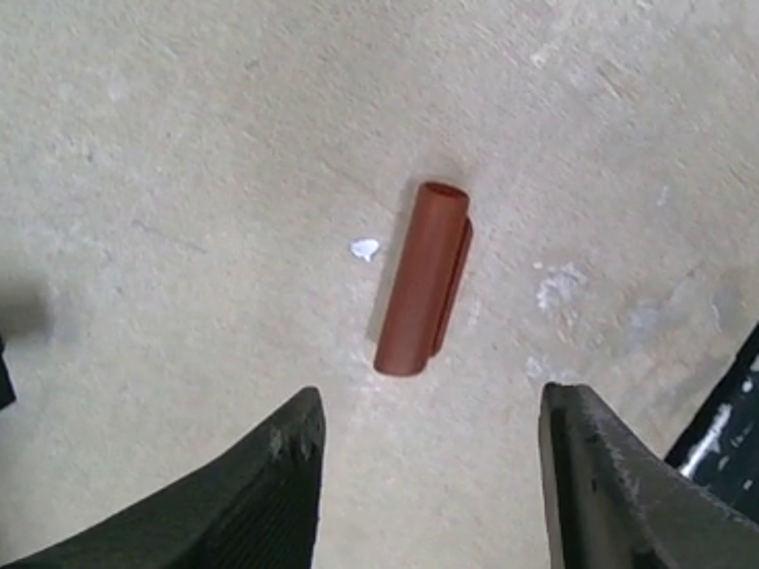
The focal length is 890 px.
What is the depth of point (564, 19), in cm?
18.0
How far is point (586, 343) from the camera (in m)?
0.21
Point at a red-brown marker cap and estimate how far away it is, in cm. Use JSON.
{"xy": [438, 236], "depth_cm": 18.6}
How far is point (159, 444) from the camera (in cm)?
19.7
